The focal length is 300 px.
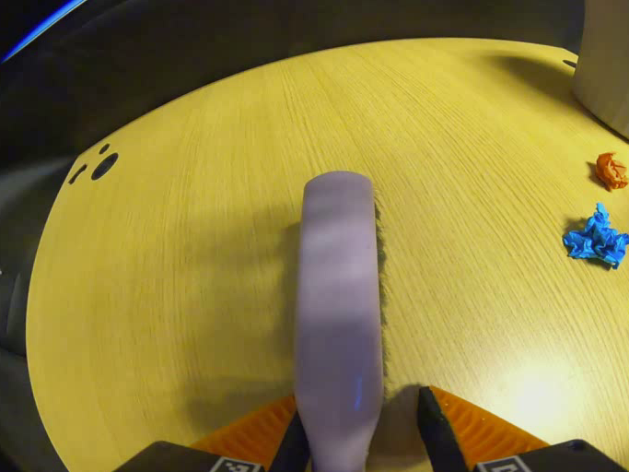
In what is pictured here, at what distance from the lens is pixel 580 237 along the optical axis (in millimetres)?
139

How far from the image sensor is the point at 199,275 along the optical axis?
0.185 metres

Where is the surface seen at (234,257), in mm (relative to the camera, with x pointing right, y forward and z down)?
(-52, 186, 15)

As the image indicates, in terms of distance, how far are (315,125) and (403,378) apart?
0.747 ft

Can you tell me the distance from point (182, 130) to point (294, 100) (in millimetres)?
131

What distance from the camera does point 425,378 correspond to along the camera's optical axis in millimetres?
125

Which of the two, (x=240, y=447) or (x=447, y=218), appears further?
(x=447, y=218)

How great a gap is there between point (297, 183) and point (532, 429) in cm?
23.3

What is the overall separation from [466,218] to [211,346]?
181 mm

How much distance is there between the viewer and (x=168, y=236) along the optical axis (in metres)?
0.210

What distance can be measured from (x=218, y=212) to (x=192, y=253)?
0.126 feet

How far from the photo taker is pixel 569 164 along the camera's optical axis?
6.86 inches

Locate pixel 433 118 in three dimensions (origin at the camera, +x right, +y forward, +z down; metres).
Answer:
(0.098, 0.224, -0.120)

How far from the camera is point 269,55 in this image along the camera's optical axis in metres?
0.347

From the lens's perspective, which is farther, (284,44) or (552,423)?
(284,44)

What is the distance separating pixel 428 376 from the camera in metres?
0.125

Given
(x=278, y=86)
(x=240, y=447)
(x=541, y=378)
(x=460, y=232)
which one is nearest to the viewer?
(x=240, y=447)

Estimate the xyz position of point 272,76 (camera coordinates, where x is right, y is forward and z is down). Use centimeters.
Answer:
(-6.3, 32.5, -23.1)

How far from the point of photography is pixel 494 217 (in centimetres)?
16.4

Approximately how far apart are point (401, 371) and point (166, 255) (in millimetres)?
182

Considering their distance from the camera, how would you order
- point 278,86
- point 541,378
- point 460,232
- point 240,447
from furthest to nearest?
point 278,86
point 460,232
point 541,378
point 240,447

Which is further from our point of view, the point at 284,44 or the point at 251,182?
the point at 284,44

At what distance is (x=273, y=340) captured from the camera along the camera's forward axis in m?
0.153
